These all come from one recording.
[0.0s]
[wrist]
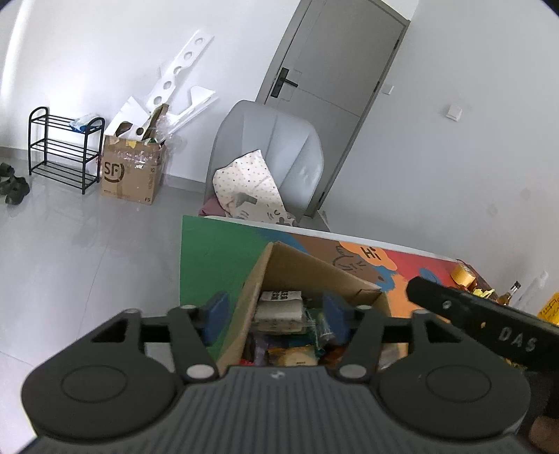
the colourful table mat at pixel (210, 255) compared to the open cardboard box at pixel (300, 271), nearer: open cardboard box
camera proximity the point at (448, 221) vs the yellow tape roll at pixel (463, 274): yellow tape roll at pixel (463, 274)
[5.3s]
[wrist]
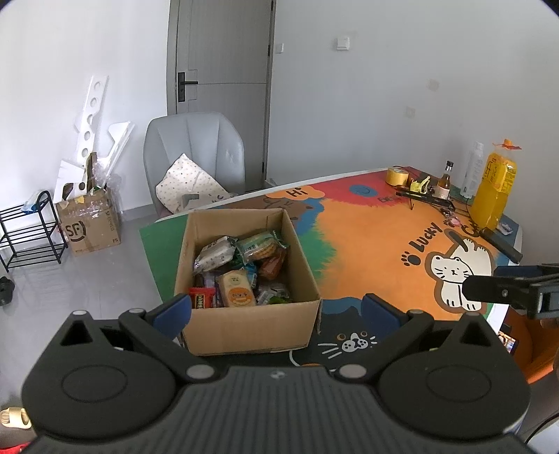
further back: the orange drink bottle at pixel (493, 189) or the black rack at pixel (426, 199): black rack
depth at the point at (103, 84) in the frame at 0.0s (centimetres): 122.5
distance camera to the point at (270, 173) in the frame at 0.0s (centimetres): 107.3
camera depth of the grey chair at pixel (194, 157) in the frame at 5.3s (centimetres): 112.0
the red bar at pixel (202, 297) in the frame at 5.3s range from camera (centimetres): 30.2
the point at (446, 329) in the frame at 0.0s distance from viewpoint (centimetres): 7.5
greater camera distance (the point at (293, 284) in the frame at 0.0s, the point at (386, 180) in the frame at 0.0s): point at (386, 180) in the frame at 0.0s
